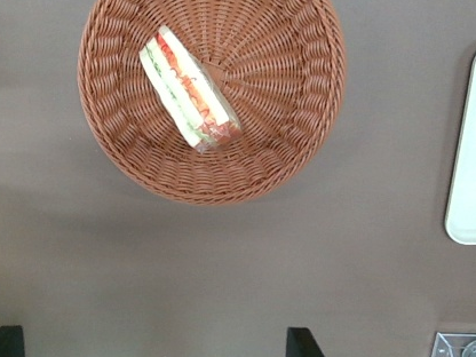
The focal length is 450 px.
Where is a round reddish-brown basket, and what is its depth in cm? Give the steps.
Position in the image: (243, 5)
Edges: (79, 82), (343, 53)
Apparent size = √((343 - 79)² + (82 - 53)²) = 266 px
True size ≈ 28.8 cm
Depth = focal length × true size / apparent size = 450 × 28.8 / 266 = 48.7 cm
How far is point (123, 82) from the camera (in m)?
0.53
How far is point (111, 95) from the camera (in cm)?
52.4
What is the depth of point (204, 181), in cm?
54.4
